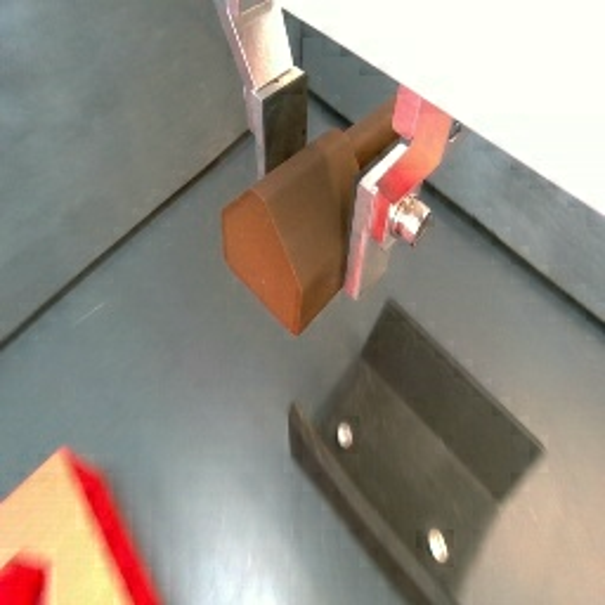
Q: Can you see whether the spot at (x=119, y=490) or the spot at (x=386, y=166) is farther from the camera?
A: The spot at (x=119, y=490)
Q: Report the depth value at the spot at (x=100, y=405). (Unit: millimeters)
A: 276 millimetres
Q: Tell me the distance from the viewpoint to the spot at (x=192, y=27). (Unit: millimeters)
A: 341 millimetres
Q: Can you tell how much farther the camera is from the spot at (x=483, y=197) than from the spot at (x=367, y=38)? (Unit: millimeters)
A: 242 millimetres
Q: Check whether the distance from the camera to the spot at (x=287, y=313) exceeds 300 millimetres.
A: No
